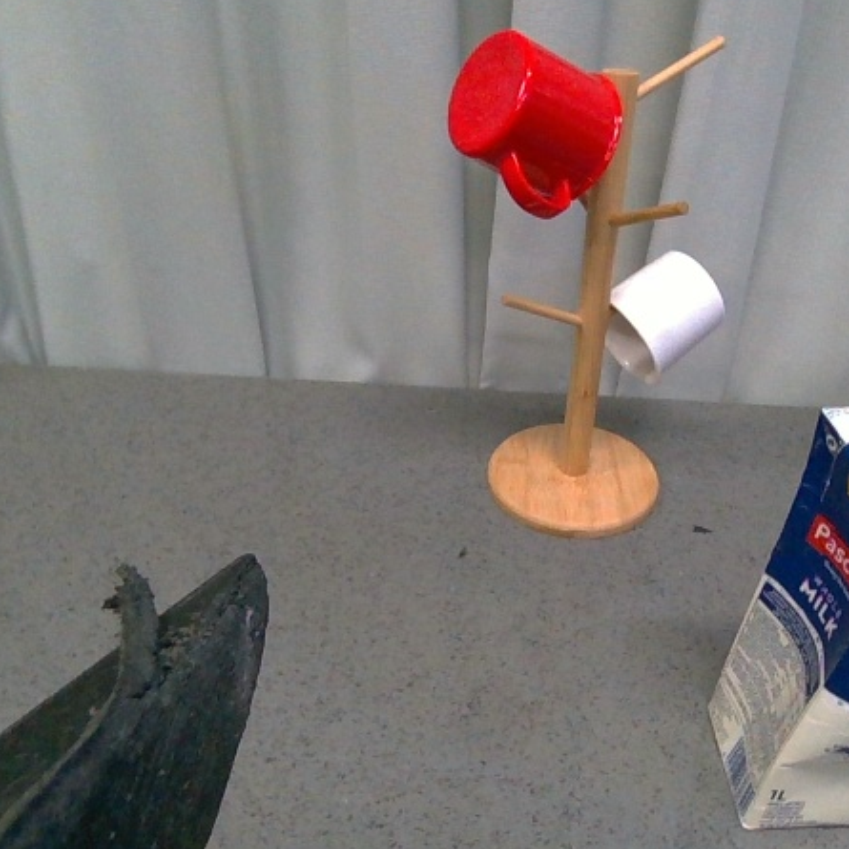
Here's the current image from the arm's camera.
Tell me the along-axis distance from the gripper's tips to the red mug.
Answer: Projected onto the approach axis, the distance from the fingertips to the red mug comes to 330 mm.
Is the small white cup at <668, 308> to the gripper's left or to its right?
Answer: The side of the gripper that the small white cup at <668, 308> is on is the right.
If I wanted my jaws lined up with the milk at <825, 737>, how far would I slide sideways?
Answer: Seen from the wrist camera, the milk is offset from the fingertips by 119 mm to the right.
How far does the arm still need to advance before the fingertips are even with the small white cup at <668, 308>?
Answer: Looking down the gripper's axis, the fingertips are behind the small white cup at <668, 308> by 395 mm.
